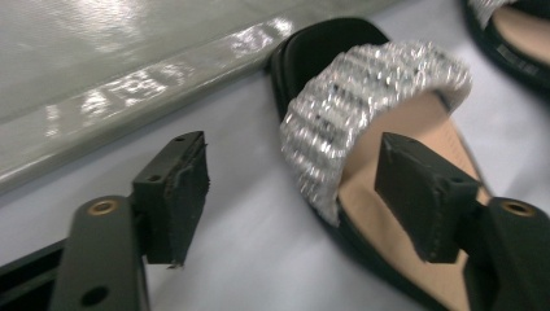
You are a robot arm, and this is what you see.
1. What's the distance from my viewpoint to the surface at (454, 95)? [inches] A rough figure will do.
About 5 in.
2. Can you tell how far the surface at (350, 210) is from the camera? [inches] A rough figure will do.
About 4 in.
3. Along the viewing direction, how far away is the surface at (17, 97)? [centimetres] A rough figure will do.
About 11 cm.
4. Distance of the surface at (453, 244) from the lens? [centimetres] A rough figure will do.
About 7 cm.
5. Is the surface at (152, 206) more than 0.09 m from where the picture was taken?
No.
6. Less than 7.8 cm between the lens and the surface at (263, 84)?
No.
